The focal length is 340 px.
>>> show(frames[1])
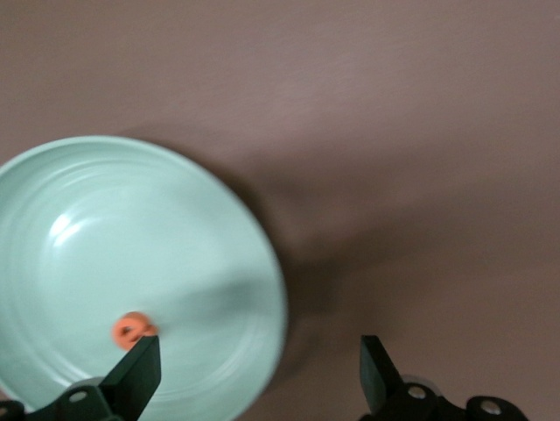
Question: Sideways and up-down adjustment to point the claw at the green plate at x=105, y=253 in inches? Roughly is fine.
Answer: left: 4 and up: 1

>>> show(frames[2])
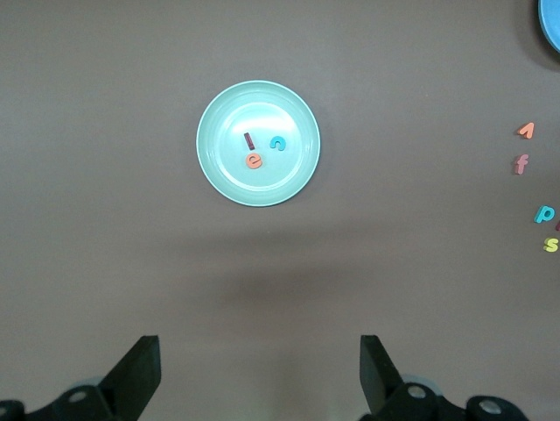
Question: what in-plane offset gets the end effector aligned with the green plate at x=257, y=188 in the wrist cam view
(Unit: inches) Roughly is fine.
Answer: left: 1 and up: 3

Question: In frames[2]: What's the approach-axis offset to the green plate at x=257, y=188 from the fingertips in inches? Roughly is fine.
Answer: 16

